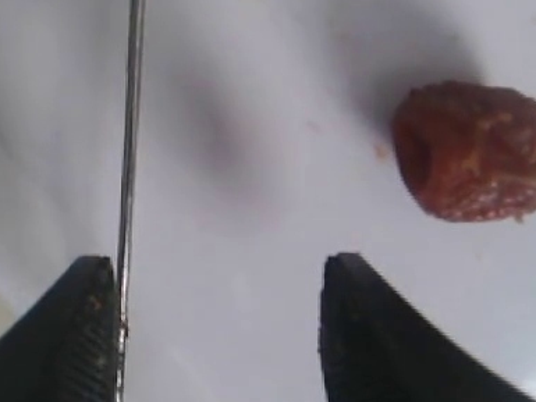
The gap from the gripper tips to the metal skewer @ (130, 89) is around 4.5 centimeters.
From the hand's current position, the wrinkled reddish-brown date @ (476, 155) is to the right.
